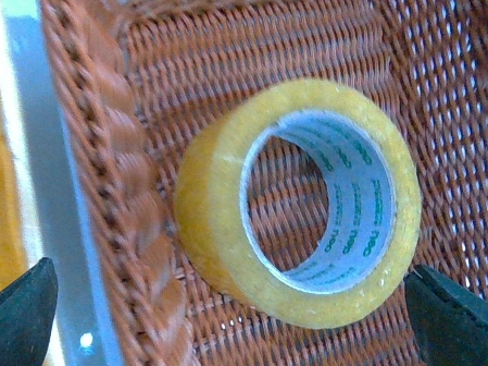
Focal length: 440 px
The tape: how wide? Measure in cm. approximately 11.5 cm
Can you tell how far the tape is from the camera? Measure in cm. approximately 17.8 cm
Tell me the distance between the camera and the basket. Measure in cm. approximately 19.5 cm
